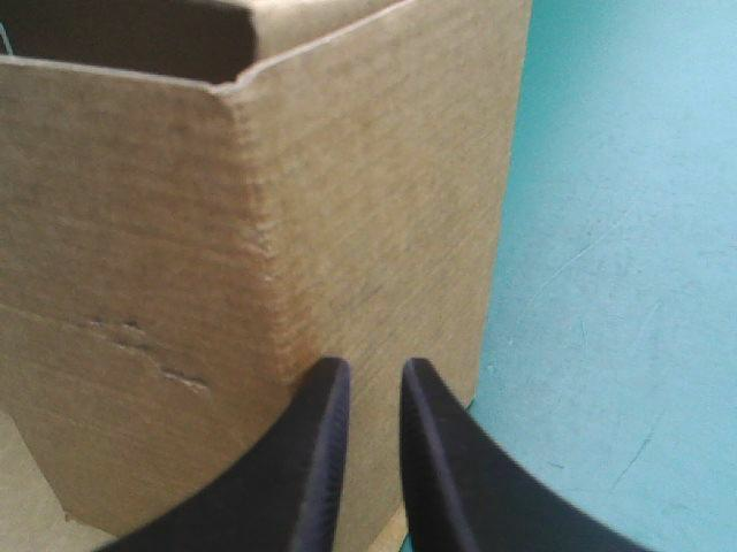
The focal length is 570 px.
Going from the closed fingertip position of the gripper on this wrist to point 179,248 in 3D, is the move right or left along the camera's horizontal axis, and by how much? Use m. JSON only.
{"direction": "left", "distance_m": 0.035}

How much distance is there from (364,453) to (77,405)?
0.08m

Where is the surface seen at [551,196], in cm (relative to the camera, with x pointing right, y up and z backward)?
(10.1, 2.9, -31.2)

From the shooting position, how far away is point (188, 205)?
9.6cm

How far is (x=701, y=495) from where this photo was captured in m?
0.22

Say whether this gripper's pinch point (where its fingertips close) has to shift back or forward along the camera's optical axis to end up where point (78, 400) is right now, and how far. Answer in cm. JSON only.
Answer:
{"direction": "forward", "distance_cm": 3.5}

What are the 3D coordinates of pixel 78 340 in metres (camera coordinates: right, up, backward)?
(-0.069, -0.022, -0.137)

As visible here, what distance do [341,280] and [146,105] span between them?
0.05m

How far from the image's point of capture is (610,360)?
0.25 meters

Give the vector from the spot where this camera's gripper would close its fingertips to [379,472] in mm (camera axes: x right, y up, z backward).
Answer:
(3, -38, -57)

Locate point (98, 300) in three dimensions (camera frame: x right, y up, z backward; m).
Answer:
(-0.058, -0.011, -0.124)

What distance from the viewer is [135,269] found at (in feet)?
0.37

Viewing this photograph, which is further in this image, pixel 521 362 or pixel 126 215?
pixel 521 362

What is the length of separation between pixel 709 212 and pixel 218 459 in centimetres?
26.7

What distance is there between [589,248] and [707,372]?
0.251ft

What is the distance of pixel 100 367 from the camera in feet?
0.46

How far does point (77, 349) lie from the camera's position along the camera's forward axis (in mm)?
140

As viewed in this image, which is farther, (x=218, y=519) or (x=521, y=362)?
(x=521, y=362)

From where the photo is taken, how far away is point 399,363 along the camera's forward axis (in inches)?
6.46

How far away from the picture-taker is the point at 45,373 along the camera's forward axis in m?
0.16

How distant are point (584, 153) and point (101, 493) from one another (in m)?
0.29

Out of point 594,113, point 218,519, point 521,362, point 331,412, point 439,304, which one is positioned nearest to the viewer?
point 218,519

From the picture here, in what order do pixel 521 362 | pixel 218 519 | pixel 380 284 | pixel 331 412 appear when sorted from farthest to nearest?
pixel 521 362 → pixel 380 284 → pixel 331 412 → pixel 218 519

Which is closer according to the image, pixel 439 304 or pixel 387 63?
pixel 387 63

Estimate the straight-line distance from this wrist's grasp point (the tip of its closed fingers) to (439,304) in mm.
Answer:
61

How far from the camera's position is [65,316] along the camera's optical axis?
5.26 inches

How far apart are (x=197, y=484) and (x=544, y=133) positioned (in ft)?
0.90
